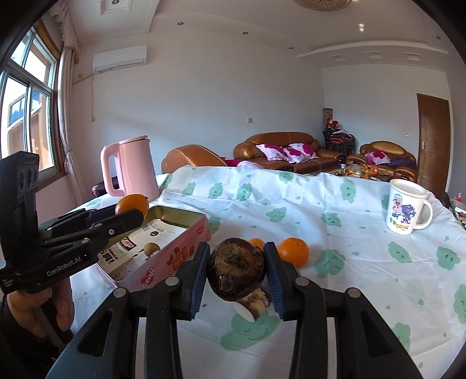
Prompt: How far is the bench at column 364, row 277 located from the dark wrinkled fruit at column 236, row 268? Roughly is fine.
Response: They're about 213 millimeters apart.

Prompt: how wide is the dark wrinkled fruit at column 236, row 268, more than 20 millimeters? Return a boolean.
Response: True

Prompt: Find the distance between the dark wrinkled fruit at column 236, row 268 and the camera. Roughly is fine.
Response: Roughly 98 millimeters from the viewpoint.

